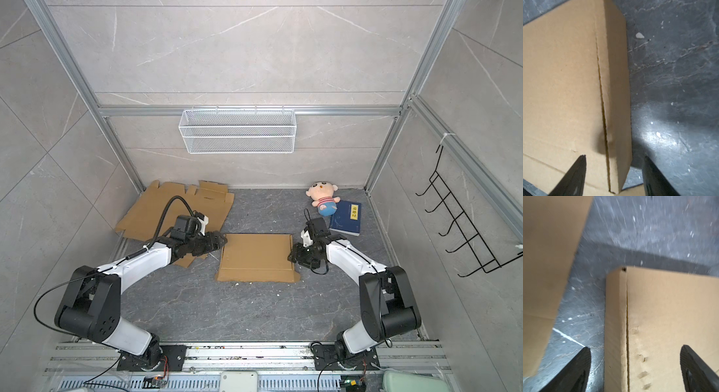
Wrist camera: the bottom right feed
In this picture, how far from the camera is the box @ (669, 322) (inches)?
6.5 inches
The spot at (698, 385) to the box @ (669, 322), how far (inches)?
3.7 inches
Does the camera see the spot at (530, 288) at a greater distance than the spot at (692, 321)?
no
